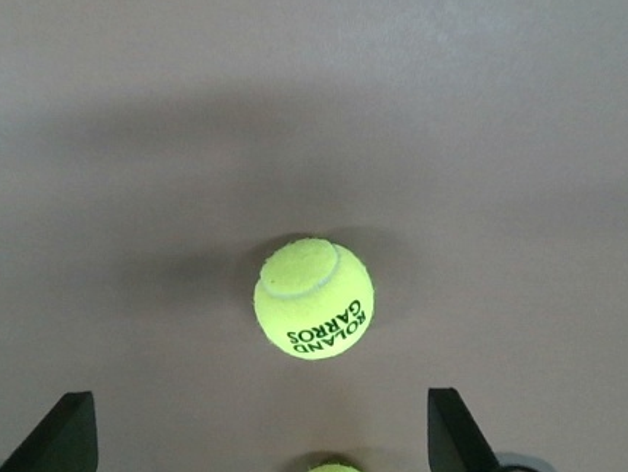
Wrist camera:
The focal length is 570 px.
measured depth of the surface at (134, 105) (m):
0.324
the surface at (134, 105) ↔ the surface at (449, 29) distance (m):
0.186
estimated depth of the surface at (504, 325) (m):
0.361
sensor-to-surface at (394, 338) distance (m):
0.365
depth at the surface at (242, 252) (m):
0.350
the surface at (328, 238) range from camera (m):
0.347
